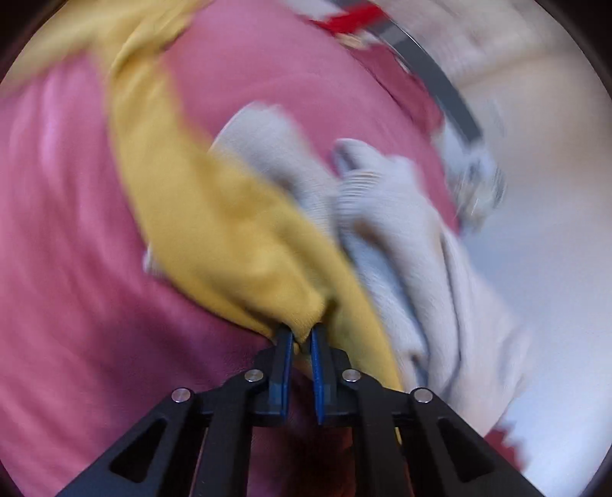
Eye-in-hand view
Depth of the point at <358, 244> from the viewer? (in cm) 12
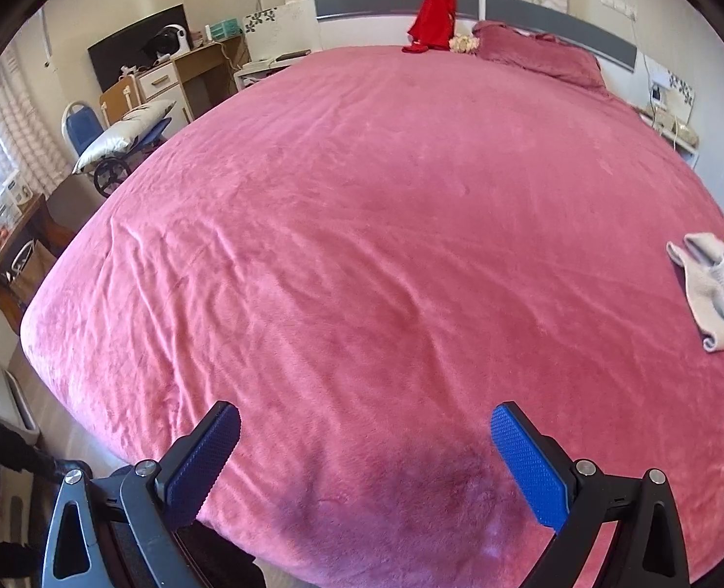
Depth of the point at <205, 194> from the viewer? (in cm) 36
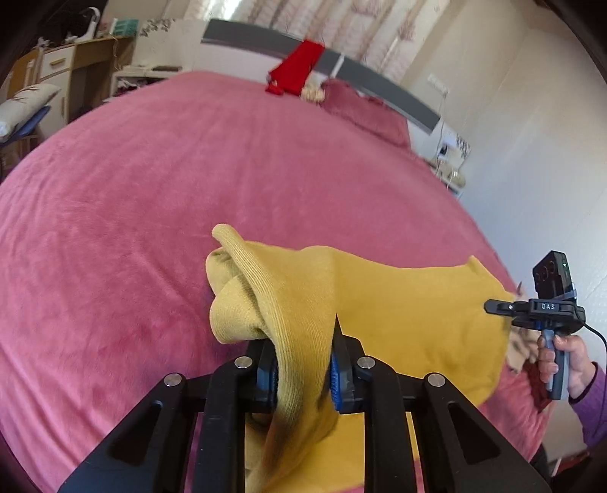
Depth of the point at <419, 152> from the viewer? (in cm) 151
